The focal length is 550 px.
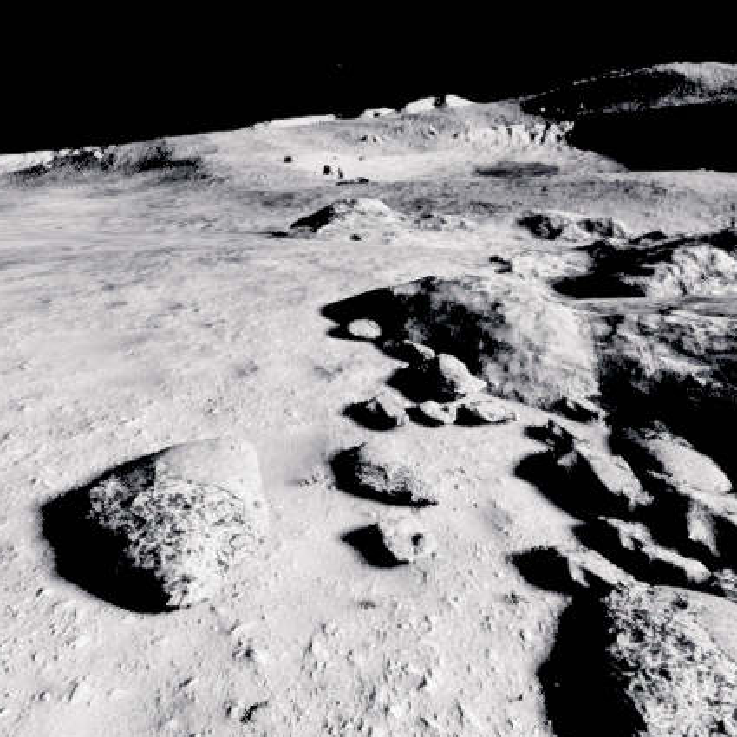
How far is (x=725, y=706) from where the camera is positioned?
3215 mm

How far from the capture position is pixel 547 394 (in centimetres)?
825

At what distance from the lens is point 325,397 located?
721 cm

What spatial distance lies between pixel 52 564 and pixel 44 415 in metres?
2.47

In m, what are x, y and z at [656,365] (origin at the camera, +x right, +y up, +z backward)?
(4.57, 0.04, -8.61)

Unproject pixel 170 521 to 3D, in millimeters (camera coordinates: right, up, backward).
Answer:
(-1439, -1128, -4045)

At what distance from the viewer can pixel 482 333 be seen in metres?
9.15

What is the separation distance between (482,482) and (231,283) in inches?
362

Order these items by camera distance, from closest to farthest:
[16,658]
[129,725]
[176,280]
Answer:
[129,725], [16,658], [176,280]

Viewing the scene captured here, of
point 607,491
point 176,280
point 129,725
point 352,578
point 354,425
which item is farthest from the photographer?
point 176,280

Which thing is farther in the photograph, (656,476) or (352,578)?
(656,476)

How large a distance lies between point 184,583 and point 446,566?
2038mm

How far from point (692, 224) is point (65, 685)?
44.9 metres

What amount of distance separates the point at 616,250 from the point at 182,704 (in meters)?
28.4

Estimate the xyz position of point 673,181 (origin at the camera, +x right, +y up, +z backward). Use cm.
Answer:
(2858, 1727, -5242)

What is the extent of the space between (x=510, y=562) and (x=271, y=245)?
2142cm

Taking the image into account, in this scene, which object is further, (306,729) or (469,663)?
(469,663)

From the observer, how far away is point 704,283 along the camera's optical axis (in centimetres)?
1769

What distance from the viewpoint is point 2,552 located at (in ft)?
13.1

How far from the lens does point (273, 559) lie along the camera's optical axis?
4.22 metres

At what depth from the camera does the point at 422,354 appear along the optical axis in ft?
29.6

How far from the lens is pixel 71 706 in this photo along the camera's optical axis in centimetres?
293

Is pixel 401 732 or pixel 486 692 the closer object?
pixel 401 732
